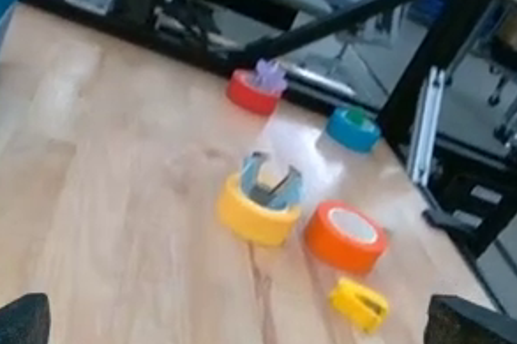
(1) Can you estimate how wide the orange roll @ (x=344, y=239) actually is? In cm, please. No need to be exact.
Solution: Around 6 cm.
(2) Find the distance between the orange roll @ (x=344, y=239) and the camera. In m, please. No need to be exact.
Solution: Around 0.43 m.
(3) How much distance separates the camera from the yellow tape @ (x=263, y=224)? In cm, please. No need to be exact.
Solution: Around 42 cm.
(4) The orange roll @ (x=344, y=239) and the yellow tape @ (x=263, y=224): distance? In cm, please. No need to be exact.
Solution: Around 7 cm.
